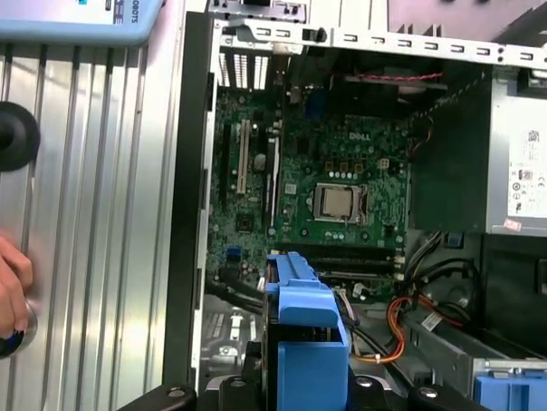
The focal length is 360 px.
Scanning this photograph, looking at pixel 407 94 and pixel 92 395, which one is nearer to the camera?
pixel 407 94

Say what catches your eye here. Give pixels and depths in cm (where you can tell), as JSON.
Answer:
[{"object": "orange cables", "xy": [394, 321]}, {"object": "blue carrier", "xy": [305, 356], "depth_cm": 10.7}]

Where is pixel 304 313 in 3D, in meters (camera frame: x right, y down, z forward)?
(0.010, 0.033, 0.109)

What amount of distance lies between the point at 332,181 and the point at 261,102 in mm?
128

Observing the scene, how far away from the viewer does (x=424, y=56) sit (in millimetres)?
287

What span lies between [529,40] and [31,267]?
2.172ft

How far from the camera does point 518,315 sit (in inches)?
14.80

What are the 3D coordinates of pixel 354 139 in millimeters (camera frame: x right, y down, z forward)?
(99, -81, 440)

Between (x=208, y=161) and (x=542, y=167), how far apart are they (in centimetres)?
28.3

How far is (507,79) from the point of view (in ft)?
1.00

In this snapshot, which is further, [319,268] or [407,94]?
[319,268]

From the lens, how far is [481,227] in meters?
0.31

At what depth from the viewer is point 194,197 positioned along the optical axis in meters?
0.27

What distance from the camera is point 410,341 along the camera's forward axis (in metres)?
0.40

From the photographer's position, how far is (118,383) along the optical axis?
1.398 feet

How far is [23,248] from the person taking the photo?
427 millimetres

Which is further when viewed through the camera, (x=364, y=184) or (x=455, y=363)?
(x=364, y=184)

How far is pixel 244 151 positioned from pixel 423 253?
24.4 cm
